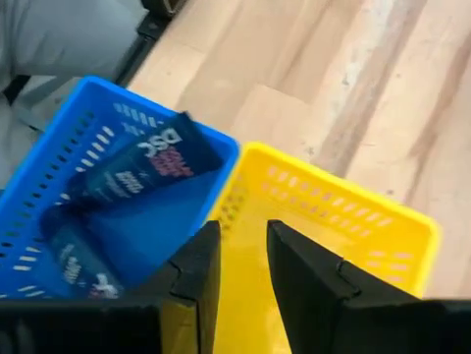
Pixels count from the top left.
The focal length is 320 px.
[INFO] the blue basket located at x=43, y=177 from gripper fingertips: 150 mm
